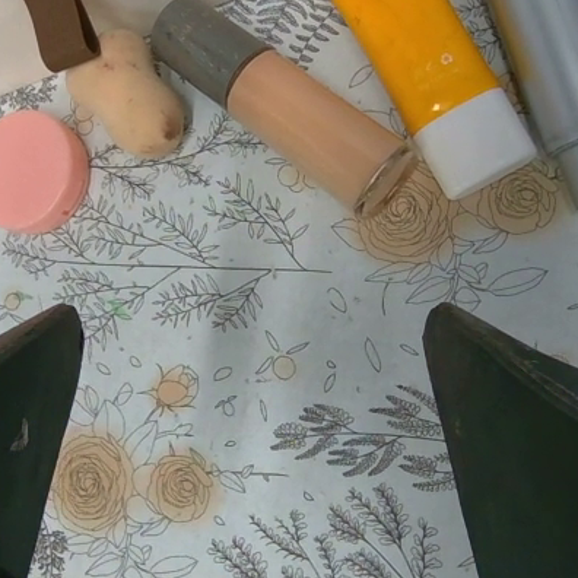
1. Which vertical rule-of-thirds line is the beige sponge nearer to: right or left?
Options: right | left
left
2. To push the beige sponge off the farther of the photo's left and right edges, which side of it do I poke, right or left?
Options: right | left
left
3. If the silver tube located at (550, 28) were nudged slightly to the left from the camera's view, would the silver tube located at (550, 28) and the orange tube located at (418, 28) end up further apart or closer together?
Options: closer together | further apart
closer together
4. After a horizontal mirror of the image, is the beige bottle located at (295, 124) found to the right or left of the silver tube located at (550, 28)?
Options: right | left
right
5. Does the right half of the photo contain less or more of the orange tube located at (418, 28) than the left half?
Options: more | less
more
6. Suppose a haze effect is added that grows stronger toward the top of the picture; which of the beige bottle located at (295, 124) or the orange tube located at (418, 28) looks hazier?
Options: the orange tube | the beige bottle
the orange tube
